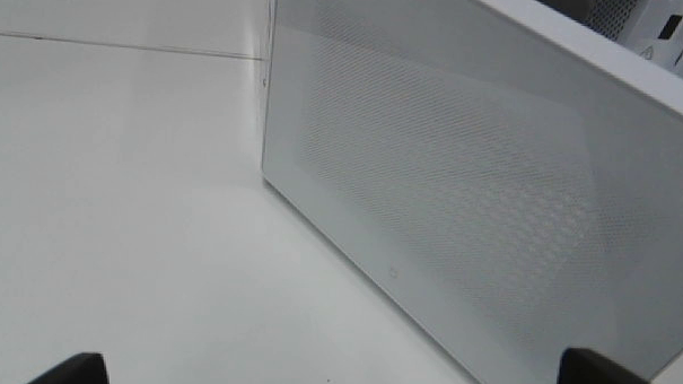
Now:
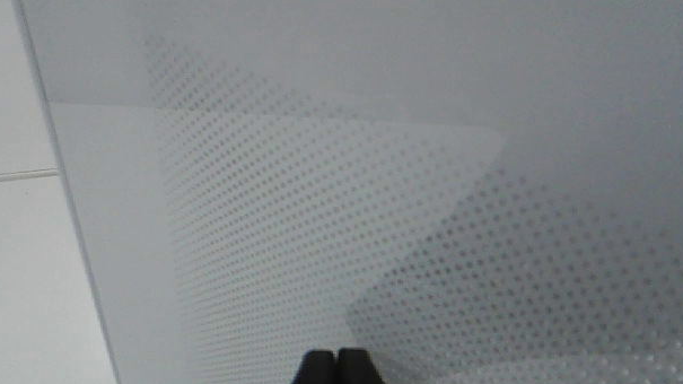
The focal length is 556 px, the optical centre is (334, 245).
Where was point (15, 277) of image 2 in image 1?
[202, 91]
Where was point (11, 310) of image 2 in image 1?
[201, 106]
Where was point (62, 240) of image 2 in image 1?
[227, 78]
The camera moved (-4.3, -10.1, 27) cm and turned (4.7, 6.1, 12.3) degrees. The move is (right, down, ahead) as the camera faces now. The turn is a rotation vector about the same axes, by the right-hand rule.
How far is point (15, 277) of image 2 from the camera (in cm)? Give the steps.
Match in image 1: (202, 91)
Lens distortion: small
With the camera's turn undone = (202, 91) rotated by (-4.7, -6.1, -12.3) degrees = (115, 173)
Shift in y = 173 − 277 = -104 px
Pixels from centre = 173 − 245 = -72 px
Depth = (focal length × move down − pixels from centre × move ahead) ÷ shift = (556 × (-10.1) − (-72) × 27) ÷ (-104) = (-5615.6 − (-1944)) ÷ (-104) = -3671.6 ÷ (-104) = 35.3 cm
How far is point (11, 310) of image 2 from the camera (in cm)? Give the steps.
Match in image 1: (201, 106)
Lens distortion: small
With the camera's turn undone = (201, 106) rotated by (-4.7, -6.1, -12.3) degrees = (117, 188)
Shift in y = 188 − 310 = -122 px
Pixels from centre = 188 − 245 = -57 px
Depth = (focal length × move down − pixels from centre × move ahead) ÷ shift = (556 × (-10.1) − (-57) × 27) ÷ (-122) = (-5615.6 − (-1539)) ÷ (-122) = -4076.6 ÷ (-122) = 33.4 cm
